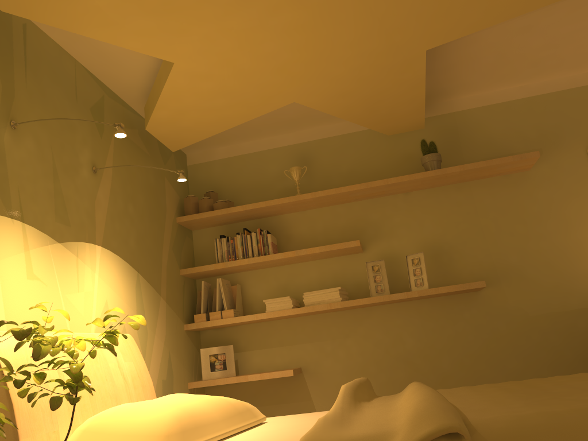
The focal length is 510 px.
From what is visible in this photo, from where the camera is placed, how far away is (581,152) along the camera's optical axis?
12.0ft

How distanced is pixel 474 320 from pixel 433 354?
1.20 ft

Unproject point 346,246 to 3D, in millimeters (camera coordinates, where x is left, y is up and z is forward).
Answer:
(-364, -181, 3530)

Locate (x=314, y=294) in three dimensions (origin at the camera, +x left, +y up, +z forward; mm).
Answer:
(-143, -522, 3576)

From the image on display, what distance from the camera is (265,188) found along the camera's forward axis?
408cm

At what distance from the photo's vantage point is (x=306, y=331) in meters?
3.75

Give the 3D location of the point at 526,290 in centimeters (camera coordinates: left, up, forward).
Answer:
(-160, -48, 351)

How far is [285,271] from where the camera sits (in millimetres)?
3886

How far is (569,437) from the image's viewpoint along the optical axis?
1.34 m

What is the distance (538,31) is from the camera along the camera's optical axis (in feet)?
10.4

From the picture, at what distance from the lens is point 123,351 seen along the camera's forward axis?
2.60 meters

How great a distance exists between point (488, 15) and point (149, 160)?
90.6 inches

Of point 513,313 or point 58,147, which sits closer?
point 58,147

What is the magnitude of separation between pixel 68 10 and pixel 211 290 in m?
2.31

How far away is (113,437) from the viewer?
5.88 ft

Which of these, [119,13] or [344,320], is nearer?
[119,13]

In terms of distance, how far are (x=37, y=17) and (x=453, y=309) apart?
3016 mm

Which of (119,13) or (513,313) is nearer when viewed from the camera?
(119,13)

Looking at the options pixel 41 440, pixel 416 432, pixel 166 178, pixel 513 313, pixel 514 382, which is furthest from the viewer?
pixel 166 178

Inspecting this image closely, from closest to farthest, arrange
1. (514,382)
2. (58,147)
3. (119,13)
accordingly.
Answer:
(119,13), (514,382), (58,147)

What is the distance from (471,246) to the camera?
3651 mm

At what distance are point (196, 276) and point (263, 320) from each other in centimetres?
63

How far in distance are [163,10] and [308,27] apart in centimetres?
67
